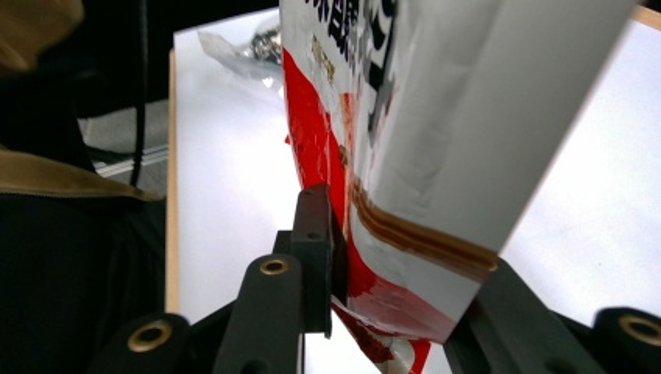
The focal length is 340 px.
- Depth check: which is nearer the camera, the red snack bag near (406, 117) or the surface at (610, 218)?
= red snack bag near (406, 117)
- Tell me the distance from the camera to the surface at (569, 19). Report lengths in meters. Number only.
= 0.030
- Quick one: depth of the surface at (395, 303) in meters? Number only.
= 0.066
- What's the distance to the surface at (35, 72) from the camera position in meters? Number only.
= 0.360
